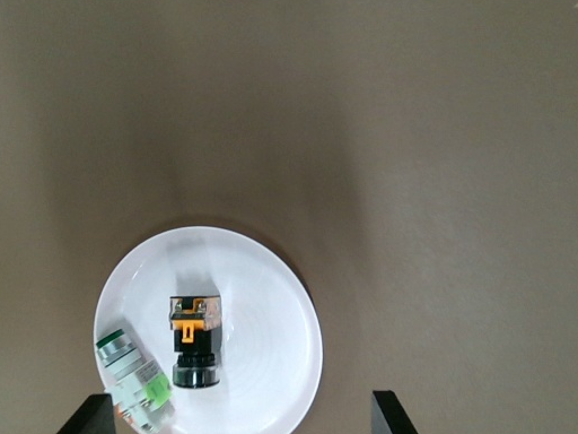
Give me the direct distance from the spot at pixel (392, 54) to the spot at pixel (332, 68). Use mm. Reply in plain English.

A string stretched from the spot at pixel (392, 54) to the spot at pixel (332, 68) would measure 42 mm.

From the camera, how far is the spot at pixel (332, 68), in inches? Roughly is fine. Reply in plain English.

From where the picture was taken, the spot at pixel (332, 68) is about 13 in away.

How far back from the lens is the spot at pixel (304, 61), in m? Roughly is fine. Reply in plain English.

The spot at pixel (304, 61) sits 0.33 m from the camera.

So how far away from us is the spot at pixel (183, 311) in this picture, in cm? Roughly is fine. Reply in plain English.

Relative to the camera, the spot at pixel (183, 311) sits at a depth of 31 cm.

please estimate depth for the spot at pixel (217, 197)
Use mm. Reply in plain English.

The spot at pixel (217, 197) lies at roughly 339 mm from the camera.

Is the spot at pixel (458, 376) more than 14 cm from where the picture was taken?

yes

